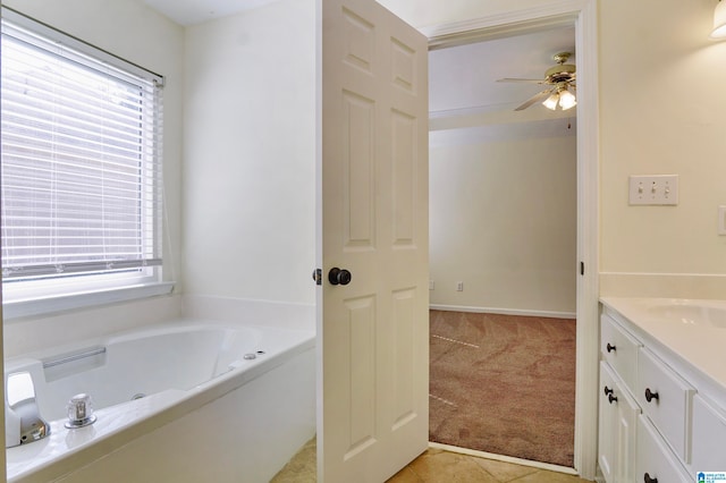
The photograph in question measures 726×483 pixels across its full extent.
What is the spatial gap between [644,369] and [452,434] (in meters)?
1.25

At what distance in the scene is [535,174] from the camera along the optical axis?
16.9 ft

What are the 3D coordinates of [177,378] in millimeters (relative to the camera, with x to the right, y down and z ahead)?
(-1040, 767, 2250)

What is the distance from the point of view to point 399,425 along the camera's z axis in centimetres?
185

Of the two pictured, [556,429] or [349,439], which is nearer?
[349,439]

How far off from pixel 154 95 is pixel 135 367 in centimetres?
164

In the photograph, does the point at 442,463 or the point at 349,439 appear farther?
the point at 442,463

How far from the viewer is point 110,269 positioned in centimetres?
224

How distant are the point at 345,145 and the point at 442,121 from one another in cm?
375

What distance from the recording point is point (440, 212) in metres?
5.66

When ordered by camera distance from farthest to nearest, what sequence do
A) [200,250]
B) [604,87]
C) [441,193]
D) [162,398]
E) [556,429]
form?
1. [441,193]
2. [200,250]
3. [556,429]
4. [604,87]
5. [162,398]

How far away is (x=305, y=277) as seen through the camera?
236cm

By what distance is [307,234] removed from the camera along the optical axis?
234 centimetres

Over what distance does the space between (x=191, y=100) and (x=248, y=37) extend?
0.57 m

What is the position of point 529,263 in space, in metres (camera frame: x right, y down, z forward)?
(2.15, 0.29, 5.20)

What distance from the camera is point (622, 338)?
143 cm

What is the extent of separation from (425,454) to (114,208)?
2.17 meters

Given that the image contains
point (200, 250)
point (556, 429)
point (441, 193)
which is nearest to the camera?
point (556, 429)

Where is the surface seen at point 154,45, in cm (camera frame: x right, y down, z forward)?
(-129, -121, 249)

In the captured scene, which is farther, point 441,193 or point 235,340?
point 441,193

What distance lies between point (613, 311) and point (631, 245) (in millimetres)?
361

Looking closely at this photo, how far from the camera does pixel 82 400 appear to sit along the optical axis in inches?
47.9

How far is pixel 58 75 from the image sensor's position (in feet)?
6.59
